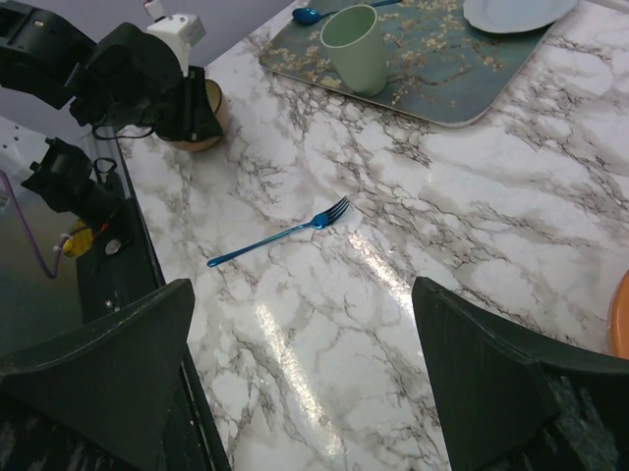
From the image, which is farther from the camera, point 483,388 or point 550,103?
point 550,103

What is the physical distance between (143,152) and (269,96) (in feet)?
0.88

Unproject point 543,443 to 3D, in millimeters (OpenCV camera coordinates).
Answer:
(39, 35, 65)

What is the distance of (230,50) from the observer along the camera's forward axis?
803mm

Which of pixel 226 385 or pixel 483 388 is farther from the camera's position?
pixel 226 385

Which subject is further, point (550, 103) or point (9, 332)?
point (9, 332)

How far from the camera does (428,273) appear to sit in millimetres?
416

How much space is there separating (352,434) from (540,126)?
15.98 inches

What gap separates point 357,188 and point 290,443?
0.31 m

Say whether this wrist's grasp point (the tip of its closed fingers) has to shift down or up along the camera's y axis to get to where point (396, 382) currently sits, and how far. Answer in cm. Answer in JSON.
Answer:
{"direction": "down", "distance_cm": 12.1}

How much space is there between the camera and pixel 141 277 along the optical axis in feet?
1.86

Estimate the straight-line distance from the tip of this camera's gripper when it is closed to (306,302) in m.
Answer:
0.31

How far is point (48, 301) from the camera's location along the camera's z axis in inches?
24.26

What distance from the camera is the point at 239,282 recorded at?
0.50 metres

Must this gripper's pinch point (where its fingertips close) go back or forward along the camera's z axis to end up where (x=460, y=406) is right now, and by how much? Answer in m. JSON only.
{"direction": "back", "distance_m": 0.049}

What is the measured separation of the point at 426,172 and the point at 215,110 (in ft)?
1.10

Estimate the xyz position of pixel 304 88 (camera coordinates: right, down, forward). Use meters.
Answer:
(-0.022, -0.252, 0.650)

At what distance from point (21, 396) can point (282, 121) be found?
0.60m

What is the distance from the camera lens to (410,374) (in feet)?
1.23

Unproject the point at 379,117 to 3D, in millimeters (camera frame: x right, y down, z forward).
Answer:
(90, -174, 555)

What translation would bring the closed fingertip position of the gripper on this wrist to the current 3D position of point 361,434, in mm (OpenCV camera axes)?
(48, 167, 214)

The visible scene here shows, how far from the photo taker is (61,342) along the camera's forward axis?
0.09 m

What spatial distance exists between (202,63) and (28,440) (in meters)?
0.90

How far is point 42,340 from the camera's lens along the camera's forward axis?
57.7 cm

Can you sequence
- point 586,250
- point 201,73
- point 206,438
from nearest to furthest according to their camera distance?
point 586,250 → point 206,438 → point 201,73

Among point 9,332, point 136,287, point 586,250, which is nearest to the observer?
point 586,250

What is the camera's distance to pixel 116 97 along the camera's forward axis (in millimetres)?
411
